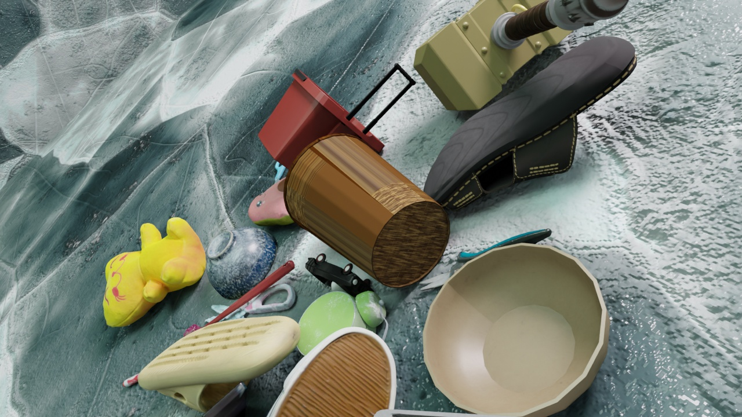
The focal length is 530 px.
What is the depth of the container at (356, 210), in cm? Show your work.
Edge pixels: (297, 157), (438, 263)
Real size ≈ 19.9 cm
Size in the image = √((438 − 297)² + (263 − 157)²) = 176 px
Depth = focal length × real size / size in the image = 530 × 19.9 / 176 = 59.9 cm
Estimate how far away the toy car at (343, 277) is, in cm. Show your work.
Edge pixels: (306, 263), (373, 290)
Real size ≈ 8.5 cm
Size in the image = √((373 − 306)² + (290 − 263)²) = 72 px
Depth = focal length × real size / size in the image = 530 × 8.5 / 72 = 62.6 cm
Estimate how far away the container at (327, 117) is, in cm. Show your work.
Edge pixels: (259, 138), (414, 81)
Real size ≈ 23.4 cm
Size in the image = √((414 − 259)² + (138 − 81)²) = 165 px
Depth = focal length × real size / size in the image = 530 × 23.4 / 165 = 75.2 cm
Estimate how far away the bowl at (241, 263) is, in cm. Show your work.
Edge pixels: (238, 228), (238, 298)
Real size ≈ 10.1 cm
Size in the image = 298 − 228 = 70 px
Depth = focal length × real size / size in the image = 530 × 10.1 / 70 = 76.5 cm
